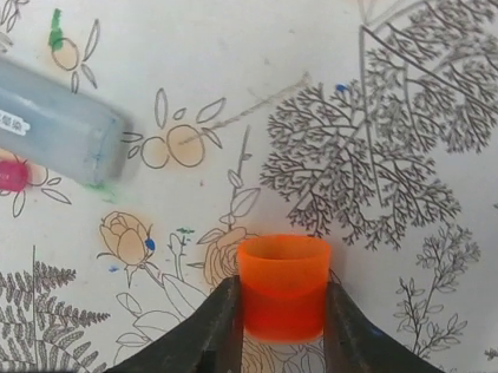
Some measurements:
Q: how far do I still have to push forward to be even with the light blue pen
Give it in cm. Reply in plain English.
A: Along where the gripper points, the separation between its tips and the light blue pen is 2.3 cm.
Q: What is the current distance between the fingertips and the bright orange cap? Give it in cm. Reply in plain English.
A: The bright orange cap is located 2.2 cm from the end effector's fingertips.
Q: How much left-right adjustment before the fingers are lined up with the light blue pen? Give it in cm. Reply in plain English.
A: Laterally, the light blue pen lies away from the gripper tips by 7.4 cm to the left.
